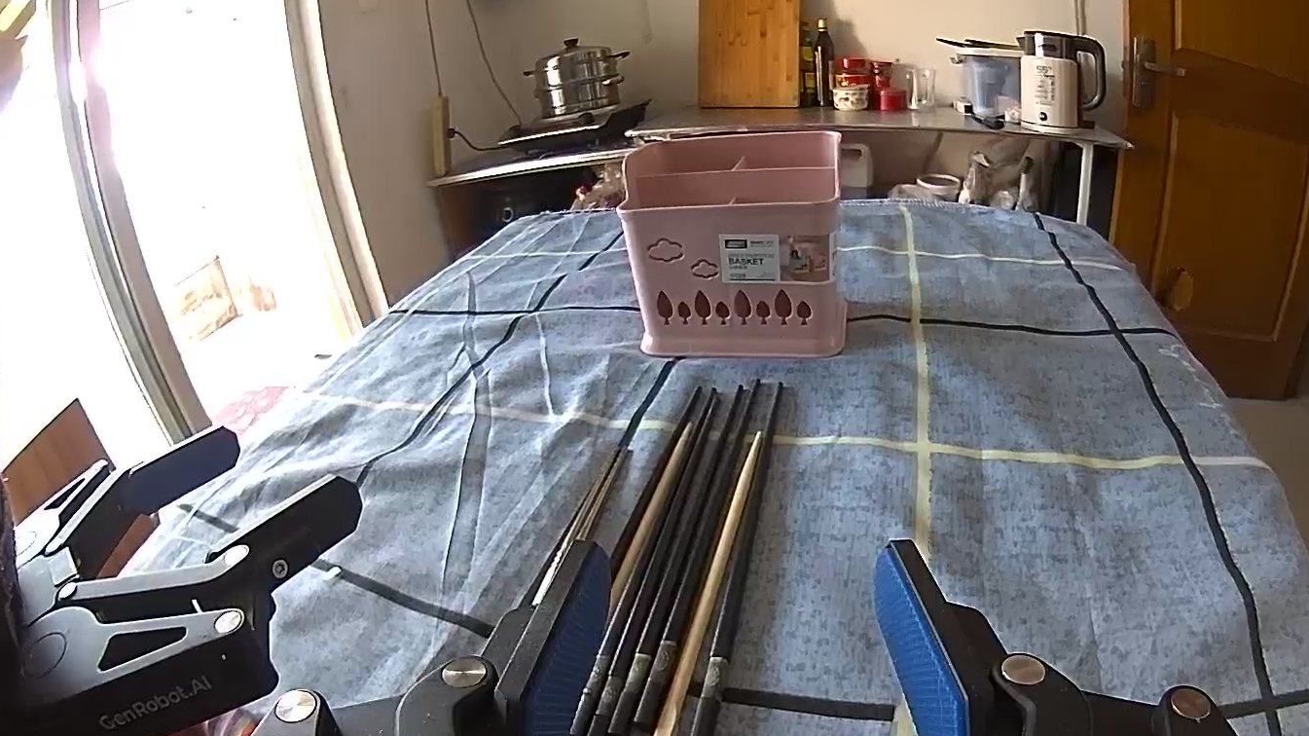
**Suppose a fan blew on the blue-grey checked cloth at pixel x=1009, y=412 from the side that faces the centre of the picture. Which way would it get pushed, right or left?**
Right

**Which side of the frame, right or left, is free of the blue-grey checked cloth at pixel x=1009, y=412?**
Left

